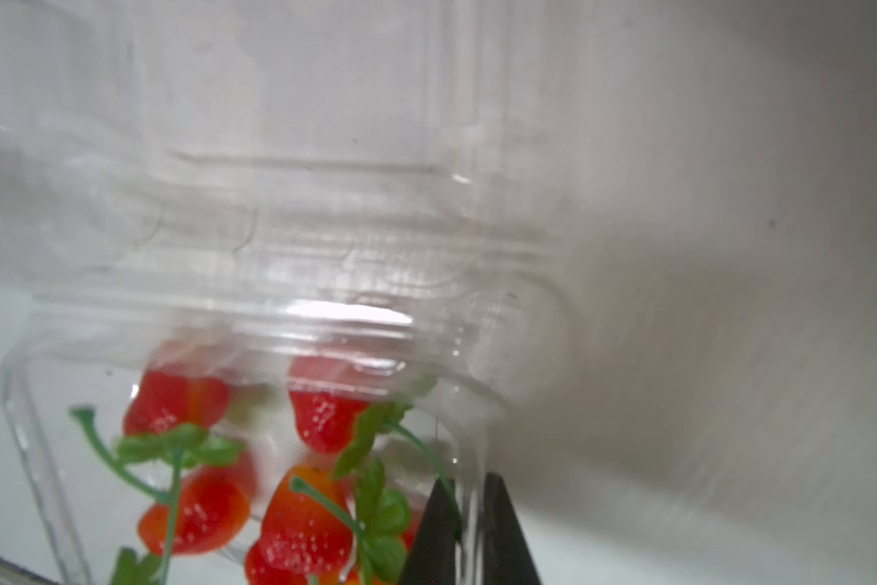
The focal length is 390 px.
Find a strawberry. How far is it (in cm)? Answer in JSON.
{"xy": [306, 540], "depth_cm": 9.3}
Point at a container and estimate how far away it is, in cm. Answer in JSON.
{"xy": [272, 190], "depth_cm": 8.7}
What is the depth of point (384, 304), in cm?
9.0
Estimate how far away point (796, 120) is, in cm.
7.3
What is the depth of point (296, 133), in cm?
8.3
